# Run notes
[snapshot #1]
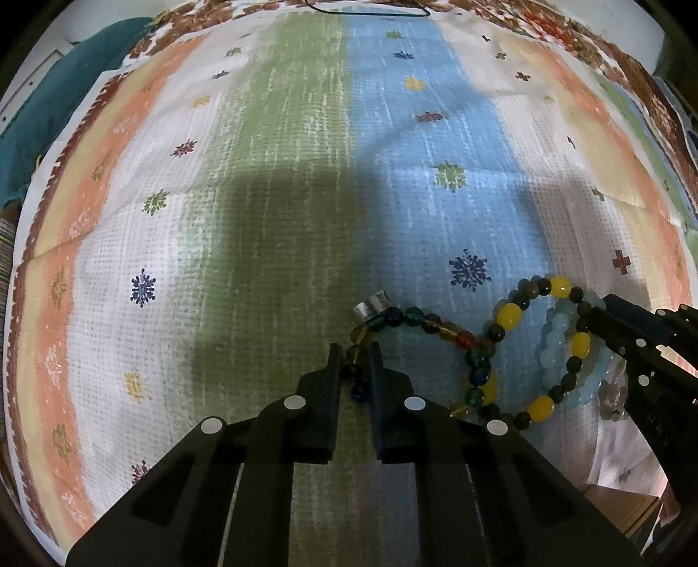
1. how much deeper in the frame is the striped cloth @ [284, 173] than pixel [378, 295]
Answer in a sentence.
The extra depth of the striped cloth @ [284, 173] over pixel [378, 295] is 2.1 centimetres.
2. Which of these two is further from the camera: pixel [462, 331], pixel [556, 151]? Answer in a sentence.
Comparing how far pixel [462, 331] and pixel [556, 151] are from the camera, the farther is pixel [556, 151].
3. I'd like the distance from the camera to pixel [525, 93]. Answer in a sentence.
Seen from the camera, pixel [525, 93] lies at a depth of 17.3 centimetres.
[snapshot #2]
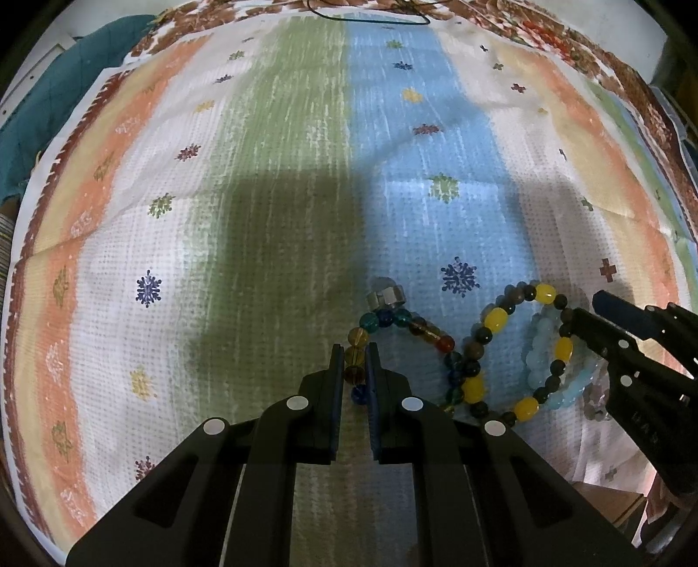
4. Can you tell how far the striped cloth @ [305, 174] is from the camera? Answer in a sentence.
The striped cloth @ [305, 174] is at a depth of 15.7 centimetres.
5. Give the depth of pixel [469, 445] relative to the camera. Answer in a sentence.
From the viewpoint of this photo, pixel [469, 445] is 6.1 centimetres away.
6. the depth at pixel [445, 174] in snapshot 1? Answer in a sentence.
The camera sees pixel [445, 174] in snapshot 1 at a depth of 14.4 centimetres.
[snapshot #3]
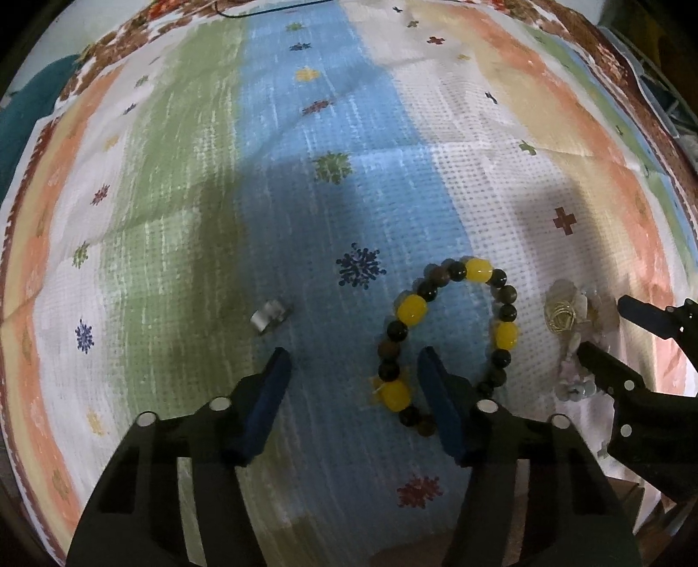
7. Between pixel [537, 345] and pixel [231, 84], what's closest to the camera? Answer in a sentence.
Comparing how far pixel [537, 345] and pixel [231, 84] are from the camera, the nearer is pixel [537, 345].
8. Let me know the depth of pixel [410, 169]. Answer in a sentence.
The camera depth at pixel [410, 169] is 13.8 centimetres.
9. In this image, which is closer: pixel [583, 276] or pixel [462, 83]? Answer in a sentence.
Between pixel [583, 276] and pixel [462, 83], the one that comes first in depth is pixel [583, 276].
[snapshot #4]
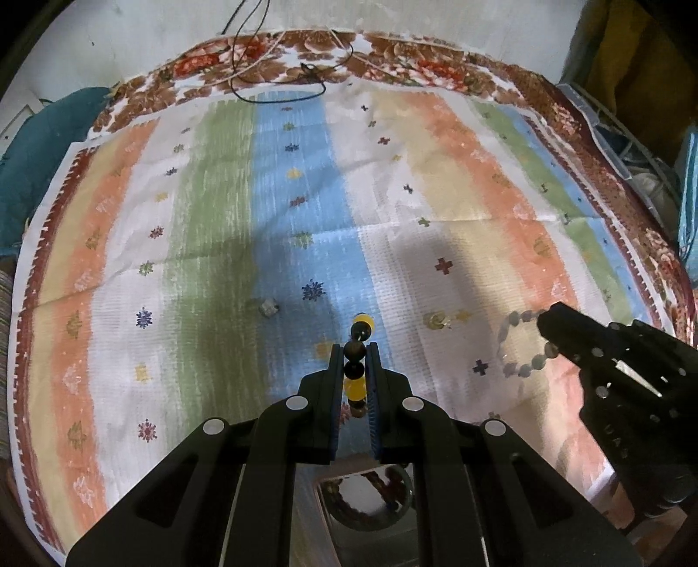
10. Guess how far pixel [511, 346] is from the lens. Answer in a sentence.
Pixel [511, 346] sits 25.1 centimetres from the camera.
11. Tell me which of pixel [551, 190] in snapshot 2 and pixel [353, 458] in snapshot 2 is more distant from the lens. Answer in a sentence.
Looking at pixel [551, 190] in snapshot 2 and pixel [353, 458] in snapshot 2, the one further back is pixel [551, 190] in snapshot 2.
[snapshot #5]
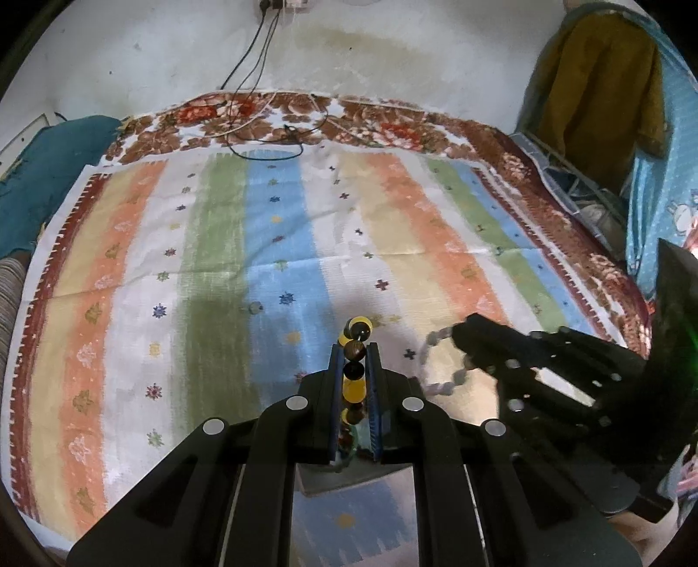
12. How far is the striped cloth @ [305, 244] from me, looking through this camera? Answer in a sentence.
From where the picture was taken, the striped cloth @ [305, 244] is about 42.5 centimetres away.
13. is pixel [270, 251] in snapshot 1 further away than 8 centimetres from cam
Yep
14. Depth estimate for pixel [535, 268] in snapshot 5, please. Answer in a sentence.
Seen from the camera, pixel [535, 268] in snapshot 5 lies at a depth of 54.9 centimetres.
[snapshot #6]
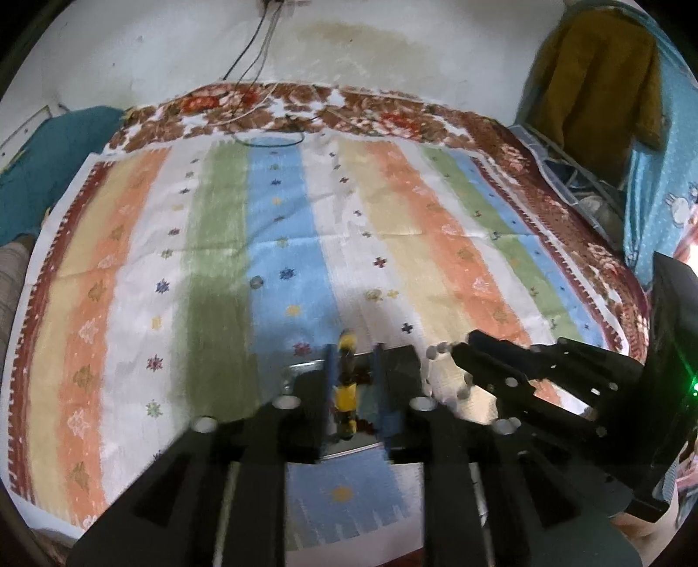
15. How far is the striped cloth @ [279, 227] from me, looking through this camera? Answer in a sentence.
Relative to the camera, the striped cloth @ [279, 227] sits at a depth of 41.8 centimetres.
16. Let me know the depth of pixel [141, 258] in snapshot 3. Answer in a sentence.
The depth of pixel [141, 258] in snapshot 3 is 12.1 centimetres.
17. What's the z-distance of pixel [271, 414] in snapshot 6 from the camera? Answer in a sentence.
From the lens, pixel [271, 414] in snapshot 6 is about 7.4 centimetres away.
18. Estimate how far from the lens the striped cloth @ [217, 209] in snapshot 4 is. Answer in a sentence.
Measured from the camera, the striped cloth @ [217, 209] in snapshot 4 is 28.6 centimetres away.
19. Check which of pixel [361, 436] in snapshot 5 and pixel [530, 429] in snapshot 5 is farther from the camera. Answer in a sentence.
Of pixel [361, 436] in snapshot 5 and pixel [530, 429] in snapshot 5, the more distant from the viewpoint is pixel [361, 436] in snapshot 5.
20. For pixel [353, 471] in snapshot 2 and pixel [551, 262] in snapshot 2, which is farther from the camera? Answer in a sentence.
From the camera's viewpoint, the farther of pixel [353, 471] in snapshot 2 and pixel [551, 262] in snapshot 2 is pixel [551, 262] in snapshot 2.
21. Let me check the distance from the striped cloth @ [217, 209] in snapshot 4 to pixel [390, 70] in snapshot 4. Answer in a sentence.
The segment joining the striped cloth @ [217, 209] in snapshot 4 and pixel [390, 70] in snapshot 4 has a length of 57.0 centimetres.
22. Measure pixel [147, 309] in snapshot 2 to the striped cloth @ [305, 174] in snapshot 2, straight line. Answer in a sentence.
The estimated distance from the striped cloth @ [305, 174] in snapshot 2 to pixel [147, 309] in snapshot 2 is 13.0 centimetres.
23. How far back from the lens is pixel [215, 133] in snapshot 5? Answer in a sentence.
As far as I can tell, pixel [215, 133] in snapshot 5 is 59.6 centimetres from the camera.
